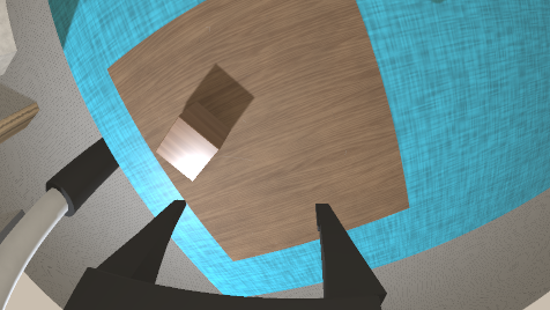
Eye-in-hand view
> Can you tell me which is farther away, the spot at pixel (410, 283) or the block at (193, 140)? Reply in plain English.
The spot at pixel (410, 283).
> Depth estimate for the spot at pixel (381, 29), please. Reply in plain English.
Around 9.7 inches.
> Camera-to-spot at pixel (164, 54) range? Reply in plain English.
The spot at pixel (164, 54) sits about 10.9 inches away.
> What's the distance to the spot at pixel (210, 185) from the camera position? Reply in plain English.
It's roughly 14.1 inches from the lens.
> The spot at pixel (518, 64) or the spot at pixel (493, 214), farther from camera? Reply in plain English.
I think the spot at pixel (493, 214).
> How far off is the block at (193, 140) from the spot at pixel (518, 64)? Reply in plain English.
Just about 18.4 inches.
